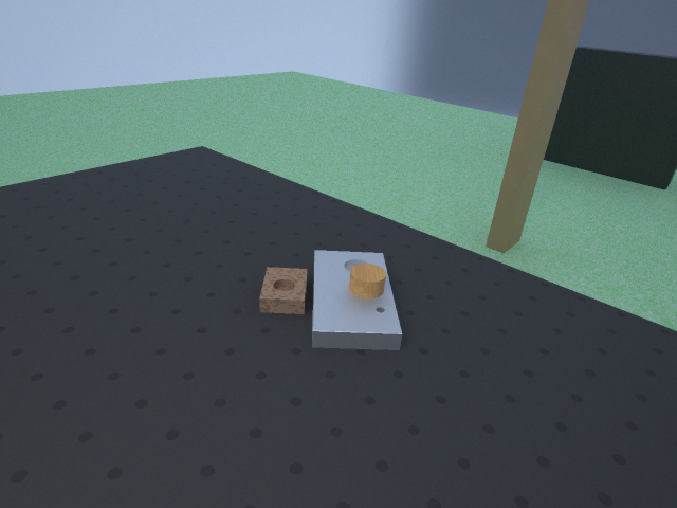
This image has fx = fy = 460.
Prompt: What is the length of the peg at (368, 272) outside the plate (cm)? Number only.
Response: 2.0

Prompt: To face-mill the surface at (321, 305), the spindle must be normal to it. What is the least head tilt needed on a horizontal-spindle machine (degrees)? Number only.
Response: 90

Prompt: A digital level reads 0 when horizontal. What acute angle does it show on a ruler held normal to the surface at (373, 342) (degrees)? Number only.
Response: 0

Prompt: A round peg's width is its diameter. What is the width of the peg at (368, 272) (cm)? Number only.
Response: 3.7

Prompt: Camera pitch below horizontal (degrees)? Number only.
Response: 29

